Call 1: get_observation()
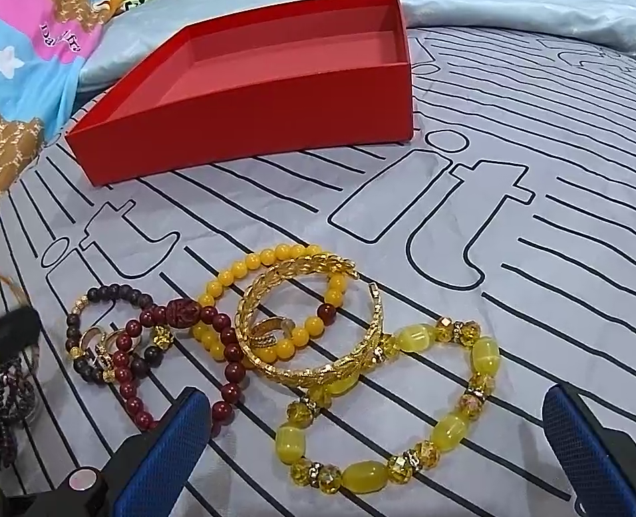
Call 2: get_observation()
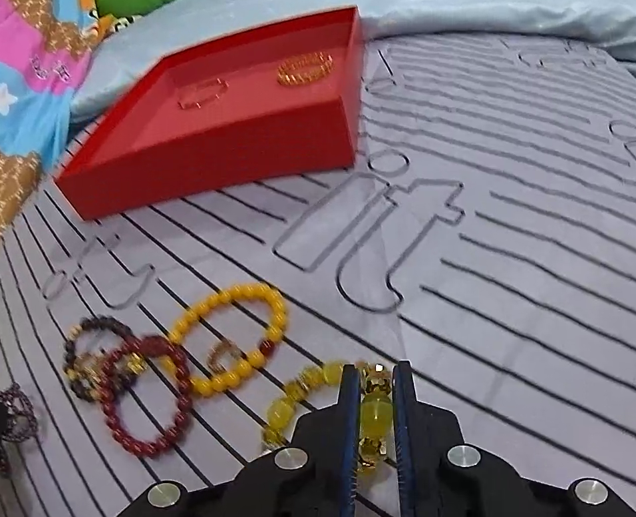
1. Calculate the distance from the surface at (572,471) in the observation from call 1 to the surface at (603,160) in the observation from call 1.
I'd say 19.2cm.
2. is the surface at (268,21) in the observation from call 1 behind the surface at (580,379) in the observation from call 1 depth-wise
yes
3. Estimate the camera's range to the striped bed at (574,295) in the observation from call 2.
Its depth is about 16.0cm.
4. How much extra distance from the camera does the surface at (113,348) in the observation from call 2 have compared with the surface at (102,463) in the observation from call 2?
Close to 4.7cm.
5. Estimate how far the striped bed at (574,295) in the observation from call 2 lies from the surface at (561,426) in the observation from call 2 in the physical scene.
Best guess: 6.3cm.
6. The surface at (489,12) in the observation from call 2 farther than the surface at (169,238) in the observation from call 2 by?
Depth difference is 9.5cm.
